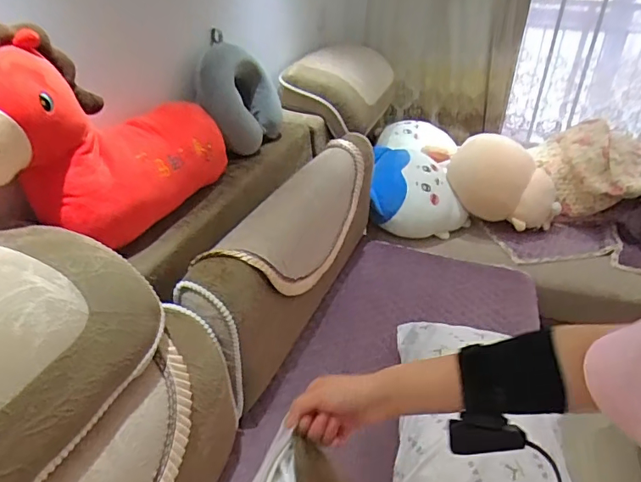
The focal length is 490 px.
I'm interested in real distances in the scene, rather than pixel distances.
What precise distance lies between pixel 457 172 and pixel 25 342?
152.6cm

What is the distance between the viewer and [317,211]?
1415 mm

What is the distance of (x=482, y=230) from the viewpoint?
189.6 cm

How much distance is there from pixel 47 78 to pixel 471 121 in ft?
6.810

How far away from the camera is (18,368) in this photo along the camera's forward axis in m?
0.561

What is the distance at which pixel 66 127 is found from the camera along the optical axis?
767 millimetres

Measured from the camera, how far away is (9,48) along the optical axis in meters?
0.701

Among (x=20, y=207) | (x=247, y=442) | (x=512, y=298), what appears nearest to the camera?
(x=20, y=207)

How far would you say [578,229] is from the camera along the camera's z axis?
1930 mm

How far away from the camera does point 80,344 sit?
632 millimetres

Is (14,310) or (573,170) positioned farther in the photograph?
(573,170)

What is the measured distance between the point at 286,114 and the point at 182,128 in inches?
22.21

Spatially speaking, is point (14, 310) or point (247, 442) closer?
point (14, 310)

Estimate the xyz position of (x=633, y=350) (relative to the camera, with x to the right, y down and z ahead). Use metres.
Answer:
(0.211, 0.073, 0.329)

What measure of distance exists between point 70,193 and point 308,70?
39.88 inches

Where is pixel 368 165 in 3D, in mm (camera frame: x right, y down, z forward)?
(155, -242, 1572)

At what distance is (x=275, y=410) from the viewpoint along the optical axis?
114.1 centimetres

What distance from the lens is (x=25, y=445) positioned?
55.4 centimetres

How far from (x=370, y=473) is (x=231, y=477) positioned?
0.917 ft

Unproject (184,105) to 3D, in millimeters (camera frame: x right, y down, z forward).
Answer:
(-297, -295, 1062)

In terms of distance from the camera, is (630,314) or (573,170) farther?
(573,170)

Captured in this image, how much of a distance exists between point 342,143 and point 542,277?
0.818 metres

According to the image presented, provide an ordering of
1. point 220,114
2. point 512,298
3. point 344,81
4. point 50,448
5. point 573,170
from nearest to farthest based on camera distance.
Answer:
point 50,448, point 220,114, point 512,298, point 344,81, point 573,170
